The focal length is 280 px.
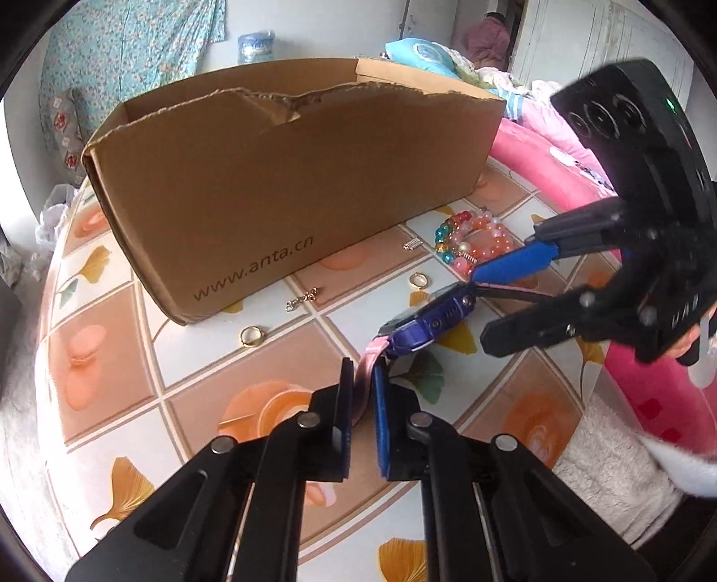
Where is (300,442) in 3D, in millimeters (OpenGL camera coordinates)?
(-16, -38, -67)

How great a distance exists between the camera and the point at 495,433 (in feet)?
0.392

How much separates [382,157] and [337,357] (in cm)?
11.4

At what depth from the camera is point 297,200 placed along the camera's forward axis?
0.424 ft

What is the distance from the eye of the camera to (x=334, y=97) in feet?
0.312

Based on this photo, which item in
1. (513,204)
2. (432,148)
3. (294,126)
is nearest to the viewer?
(294,126)

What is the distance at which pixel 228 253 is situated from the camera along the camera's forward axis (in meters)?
0.123

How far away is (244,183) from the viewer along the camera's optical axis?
102 millimetres

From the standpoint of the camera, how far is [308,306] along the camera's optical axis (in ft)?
0.514

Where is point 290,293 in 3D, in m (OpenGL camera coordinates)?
(-0.041, 0.005, -0.161)

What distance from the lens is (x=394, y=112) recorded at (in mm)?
121

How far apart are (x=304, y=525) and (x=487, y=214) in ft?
0.891

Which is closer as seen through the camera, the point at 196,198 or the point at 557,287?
the point at 196,198

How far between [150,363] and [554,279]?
0.307 m

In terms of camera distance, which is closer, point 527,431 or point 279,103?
point 279,103

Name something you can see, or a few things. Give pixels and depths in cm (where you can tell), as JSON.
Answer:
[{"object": "brown cardboard box", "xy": [291, 179], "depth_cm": 11.7}, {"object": "purple watch", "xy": [430, 314], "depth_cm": 12.1}, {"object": "tiled table", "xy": [112, 340]}, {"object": "spring charm", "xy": [412, 244], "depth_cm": 20.0}]

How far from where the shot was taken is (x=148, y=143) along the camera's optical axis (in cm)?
6.1

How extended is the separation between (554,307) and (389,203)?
0.426ft
